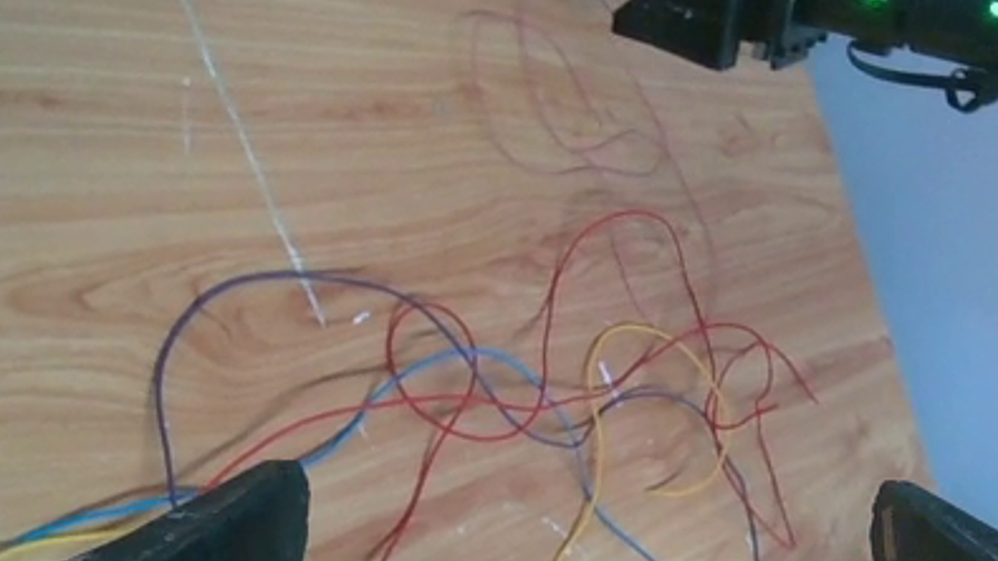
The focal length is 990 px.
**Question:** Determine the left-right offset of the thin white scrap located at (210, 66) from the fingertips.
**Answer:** Approximately 150 millimeters left.

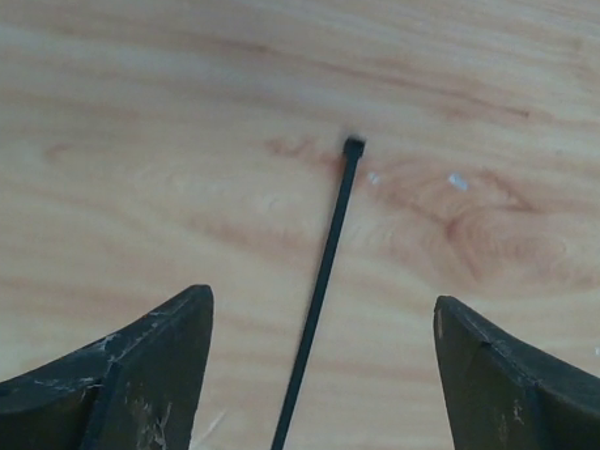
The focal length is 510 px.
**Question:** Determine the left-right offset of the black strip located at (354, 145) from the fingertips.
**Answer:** Approximately 12 millimeters right.

